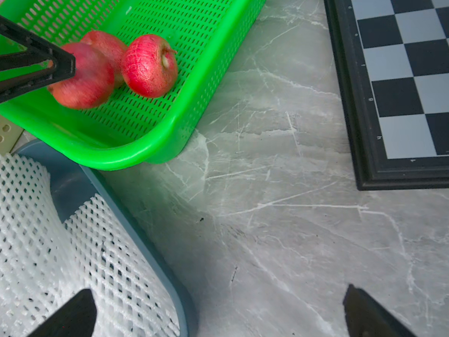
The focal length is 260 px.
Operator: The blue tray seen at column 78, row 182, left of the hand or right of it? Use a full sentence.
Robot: Measured against the claw, the blue tray seen at column 78, row 182 lies left.
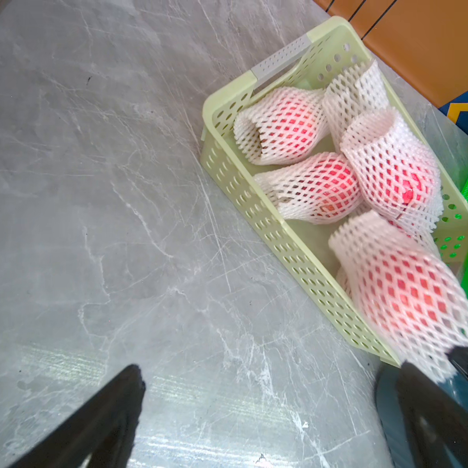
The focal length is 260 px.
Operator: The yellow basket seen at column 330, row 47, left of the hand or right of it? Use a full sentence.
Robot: Measured against the claw, the yellow basket seen at column 330, row 47 lies right.
